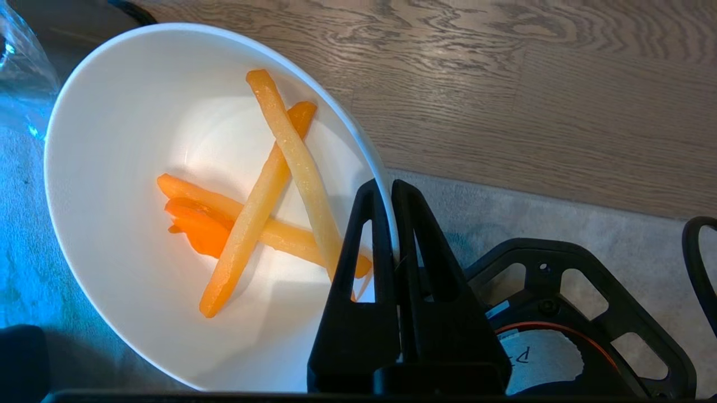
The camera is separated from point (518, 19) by 64 centimetres.
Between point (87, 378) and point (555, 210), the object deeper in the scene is point (87, 378).
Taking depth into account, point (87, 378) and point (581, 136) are 132 centimetres apart.
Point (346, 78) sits 70 centimetres from the camera.
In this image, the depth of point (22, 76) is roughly 49 centimetres.
